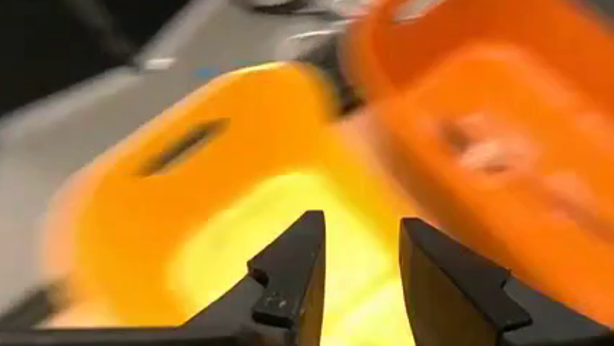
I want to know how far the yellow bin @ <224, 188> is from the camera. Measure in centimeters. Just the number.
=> 36.2
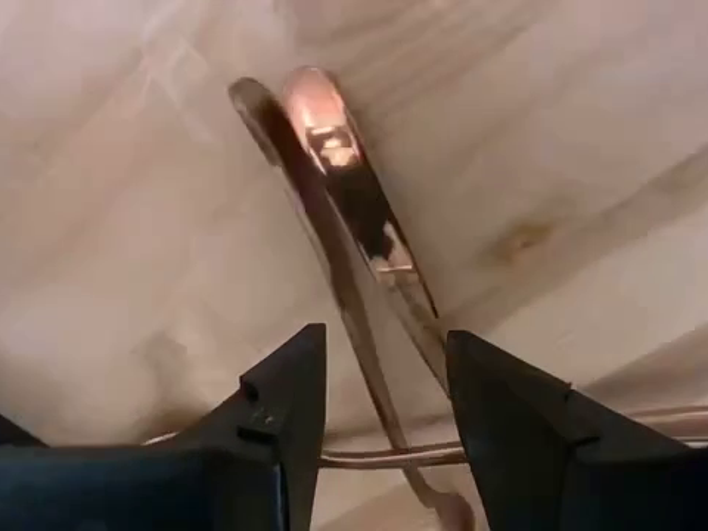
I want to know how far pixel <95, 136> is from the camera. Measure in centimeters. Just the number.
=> 9.6
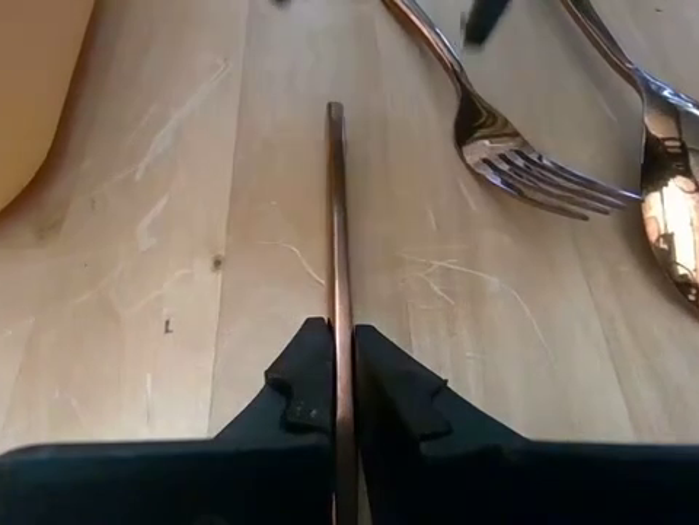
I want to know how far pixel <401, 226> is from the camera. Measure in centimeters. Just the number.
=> 11.4
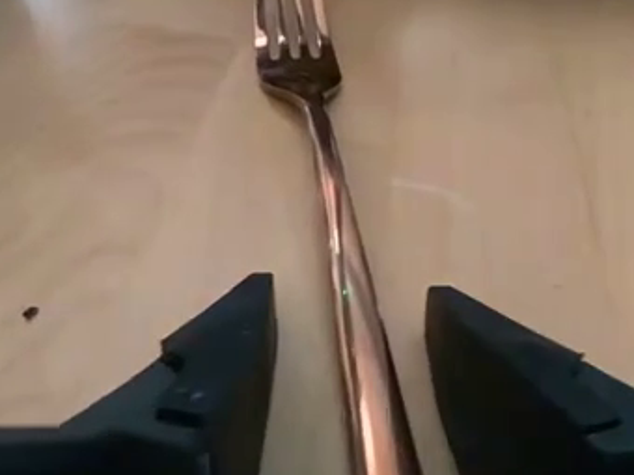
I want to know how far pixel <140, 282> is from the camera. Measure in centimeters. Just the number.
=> 11.1
